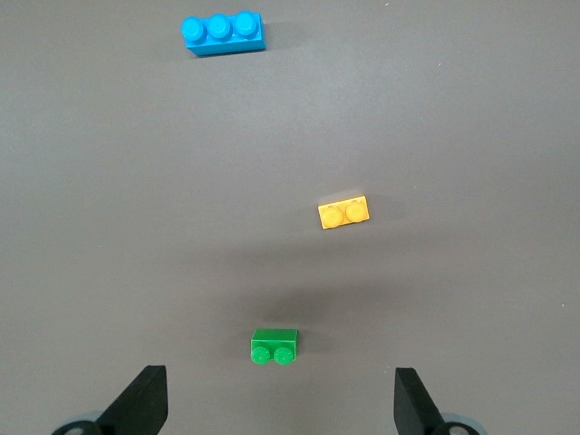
1. How wide is the blue three-stud brick near (216, 35) from the gripper's point of view? In cm, please. Round it. Answer in JSON.
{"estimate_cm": 5}
2. What width must the gripper clear to close on the green two-stud brick near (276, 345)? In cm, please. Round it. Answer in JSON.
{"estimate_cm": 4}
3. nearer the camera? the green two-stud brick near (276, 345) or the blue three-stud brick near (216, 35)
Answer in JSON.
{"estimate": "blue three-stud brick"}
4. Please tell me how long the green two-stud brick near (276, 345) is. In cm, please. Round it. Answer in JSON.
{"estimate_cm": 6}
5. How long is the blue three-stud brick near (216, 35) in actual size? In cm, please. Round it. Answer in JSON.
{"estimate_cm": 9}
